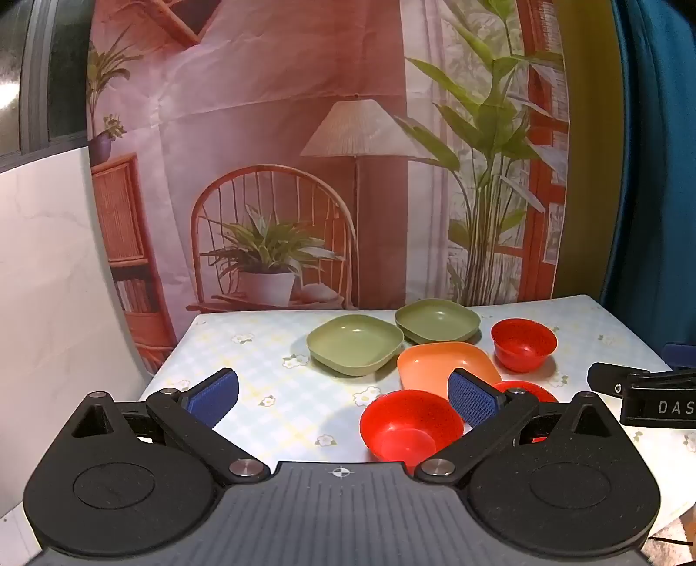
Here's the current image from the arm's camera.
farther from camera: point (292, 86) than point (392, 277)? True or false?
False.
How far apart, point to point, are point (292, 86) and point (502, 178), in inches?
Approximately 19.2 inches.
Depth to point (502, 178), please. (Unit: inches)
Approximately 24.2 inches.
